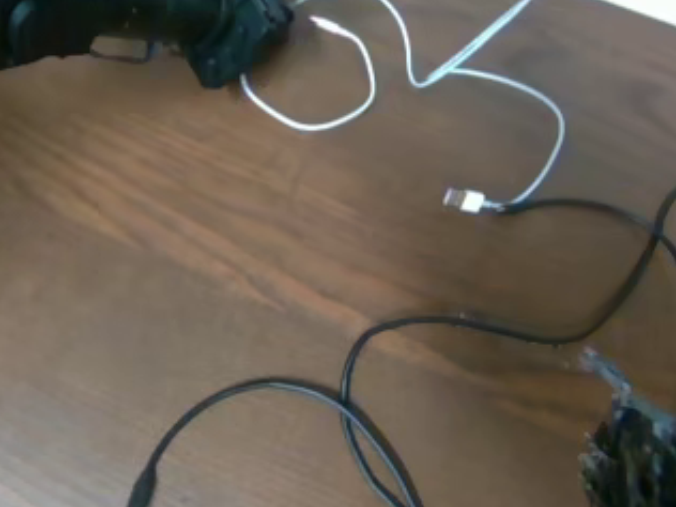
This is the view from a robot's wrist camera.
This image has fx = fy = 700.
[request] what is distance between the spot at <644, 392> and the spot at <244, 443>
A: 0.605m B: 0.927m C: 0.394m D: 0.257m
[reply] D
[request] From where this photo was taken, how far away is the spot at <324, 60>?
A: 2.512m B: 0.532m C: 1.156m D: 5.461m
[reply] B
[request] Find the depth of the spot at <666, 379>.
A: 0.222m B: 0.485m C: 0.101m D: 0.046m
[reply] B
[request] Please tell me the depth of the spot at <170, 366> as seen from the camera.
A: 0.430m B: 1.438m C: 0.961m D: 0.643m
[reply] A
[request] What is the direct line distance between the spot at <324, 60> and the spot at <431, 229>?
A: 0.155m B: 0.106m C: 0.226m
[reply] A
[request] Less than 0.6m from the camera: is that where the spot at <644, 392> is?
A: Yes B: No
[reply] A
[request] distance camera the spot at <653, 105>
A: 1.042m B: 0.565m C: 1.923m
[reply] B
